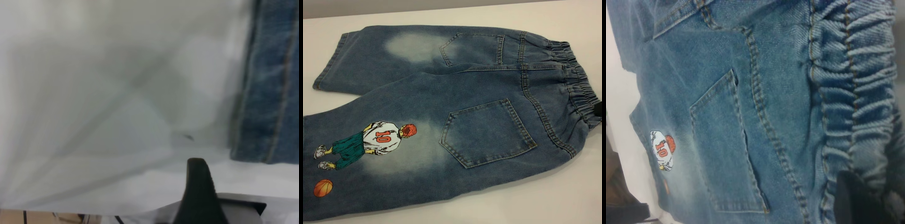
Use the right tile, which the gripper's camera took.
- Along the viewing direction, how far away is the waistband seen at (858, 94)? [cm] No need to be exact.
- 15 cm
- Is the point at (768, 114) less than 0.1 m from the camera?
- nope
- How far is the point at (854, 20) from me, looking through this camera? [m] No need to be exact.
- 0.14 m
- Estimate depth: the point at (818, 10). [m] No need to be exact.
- 0.15 m
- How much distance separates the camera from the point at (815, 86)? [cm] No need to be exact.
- 17 cm
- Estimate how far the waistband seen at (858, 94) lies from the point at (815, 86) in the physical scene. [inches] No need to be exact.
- 1 in
